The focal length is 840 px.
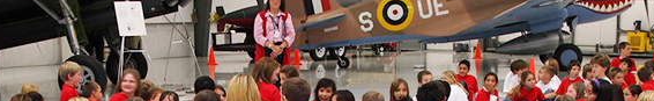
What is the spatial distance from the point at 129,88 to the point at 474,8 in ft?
26.1

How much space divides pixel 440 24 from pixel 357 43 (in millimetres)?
1664

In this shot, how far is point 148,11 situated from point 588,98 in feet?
22.9

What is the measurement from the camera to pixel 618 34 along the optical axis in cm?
2062

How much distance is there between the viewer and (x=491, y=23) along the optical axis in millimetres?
12247

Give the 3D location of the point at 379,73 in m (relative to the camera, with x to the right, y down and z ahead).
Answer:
(0.88, 0.39, 13.99)

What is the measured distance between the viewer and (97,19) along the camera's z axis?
34.5 ft

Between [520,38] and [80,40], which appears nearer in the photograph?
[80,40]

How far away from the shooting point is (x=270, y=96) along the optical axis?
530cm

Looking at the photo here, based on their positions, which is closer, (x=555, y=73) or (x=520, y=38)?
(x=555, y=73)

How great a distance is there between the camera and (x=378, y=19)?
13.2 metres

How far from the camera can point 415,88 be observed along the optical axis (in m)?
10.8

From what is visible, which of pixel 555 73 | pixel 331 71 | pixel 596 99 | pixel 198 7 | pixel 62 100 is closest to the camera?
pixel 596 99

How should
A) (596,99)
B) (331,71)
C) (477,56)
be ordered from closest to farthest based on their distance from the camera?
1. (596,99)
2. (331,71)
3. (477,56)

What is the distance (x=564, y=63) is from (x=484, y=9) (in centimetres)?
146

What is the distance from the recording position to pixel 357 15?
44.3 ft

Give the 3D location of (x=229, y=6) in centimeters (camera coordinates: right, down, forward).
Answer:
(-265, -119, 2272)

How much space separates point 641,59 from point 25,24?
14.4m

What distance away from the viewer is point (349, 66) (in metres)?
15.9

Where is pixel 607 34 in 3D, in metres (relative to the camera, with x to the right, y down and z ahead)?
(7.00, -0.40, 20.89)

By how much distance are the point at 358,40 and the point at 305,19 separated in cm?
127

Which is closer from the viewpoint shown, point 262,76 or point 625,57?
point 262,76

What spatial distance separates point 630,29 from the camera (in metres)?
20.5
